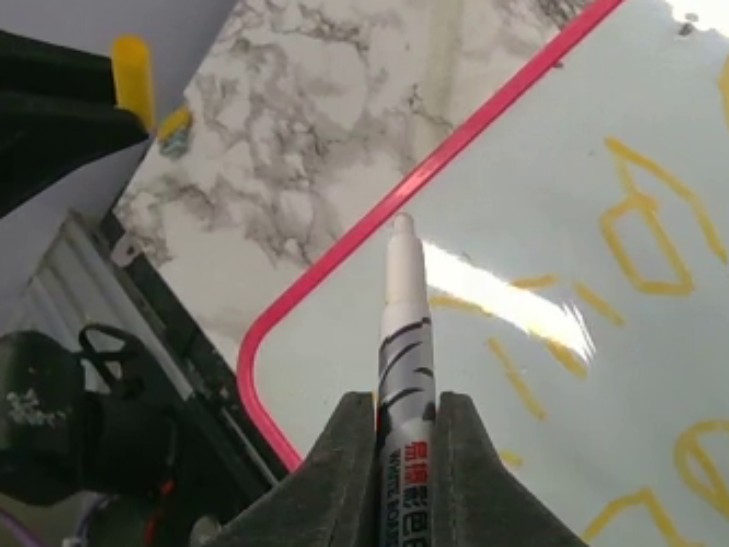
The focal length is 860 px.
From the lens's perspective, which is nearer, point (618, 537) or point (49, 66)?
point (618, 537)

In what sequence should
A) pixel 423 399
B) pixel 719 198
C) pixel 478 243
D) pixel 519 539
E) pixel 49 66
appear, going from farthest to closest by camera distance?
pixel 49 66, pixel 478 243, pixel 719 198, pixel 423 399, pixel 519 539

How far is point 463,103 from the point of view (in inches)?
20.01

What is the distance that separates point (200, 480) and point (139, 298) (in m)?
0.198

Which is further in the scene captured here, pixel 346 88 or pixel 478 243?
pixel 346 88

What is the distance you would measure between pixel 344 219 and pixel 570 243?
11.97 inches

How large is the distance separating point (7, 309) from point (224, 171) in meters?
0.296

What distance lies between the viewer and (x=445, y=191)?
0.271m

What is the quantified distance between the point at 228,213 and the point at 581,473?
42.8 centimetres

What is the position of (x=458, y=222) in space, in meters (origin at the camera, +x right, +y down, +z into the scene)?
(0.030, -0.016, 0.270)

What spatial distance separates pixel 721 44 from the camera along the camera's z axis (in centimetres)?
23.6

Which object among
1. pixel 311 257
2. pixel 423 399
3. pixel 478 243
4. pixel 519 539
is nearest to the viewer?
pixel 519 539

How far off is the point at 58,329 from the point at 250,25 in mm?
305

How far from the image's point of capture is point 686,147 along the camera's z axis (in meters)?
0.241

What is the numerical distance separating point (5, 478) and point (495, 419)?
328mm

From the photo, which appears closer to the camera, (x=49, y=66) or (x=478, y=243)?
(x=478, y=243)

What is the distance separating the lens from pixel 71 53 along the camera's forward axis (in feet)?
0.986

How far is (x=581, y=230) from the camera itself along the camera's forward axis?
0.833 ft

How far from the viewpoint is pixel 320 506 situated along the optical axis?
0.096 metres

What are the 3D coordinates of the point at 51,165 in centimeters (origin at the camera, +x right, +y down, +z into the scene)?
(-10.6, -3.7, 30.6)

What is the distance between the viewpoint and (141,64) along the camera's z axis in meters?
0.287

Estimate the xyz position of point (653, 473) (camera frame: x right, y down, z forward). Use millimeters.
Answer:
(86, 60, 248)

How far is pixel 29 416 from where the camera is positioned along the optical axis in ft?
1.587
